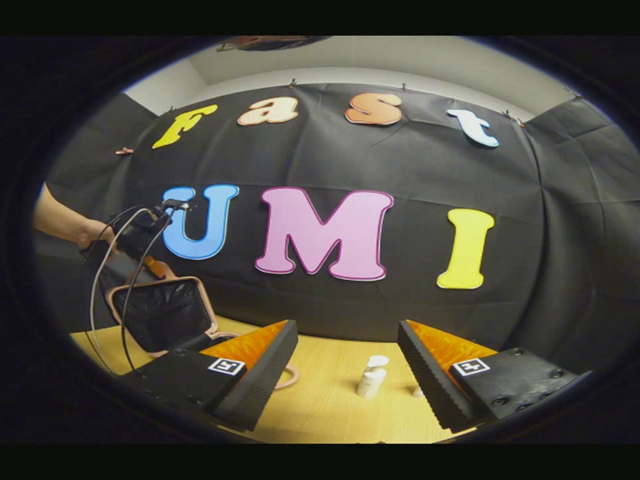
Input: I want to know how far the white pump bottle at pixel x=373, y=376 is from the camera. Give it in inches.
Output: Roughly 12 inches
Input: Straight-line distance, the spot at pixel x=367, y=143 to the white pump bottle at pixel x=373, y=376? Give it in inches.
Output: Roughly 27 inches
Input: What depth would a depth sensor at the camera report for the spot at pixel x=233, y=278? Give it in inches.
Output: Roughly 25 inches
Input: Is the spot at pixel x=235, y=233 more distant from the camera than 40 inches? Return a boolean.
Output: False
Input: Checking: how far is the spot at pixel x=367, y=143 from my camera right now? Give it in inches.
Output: Roughly 21 inches
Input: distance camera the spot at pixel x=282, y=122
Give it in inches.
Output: Roughly 22 inches
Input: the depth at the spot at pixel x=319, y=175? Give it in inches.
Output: Roughly 22 inches
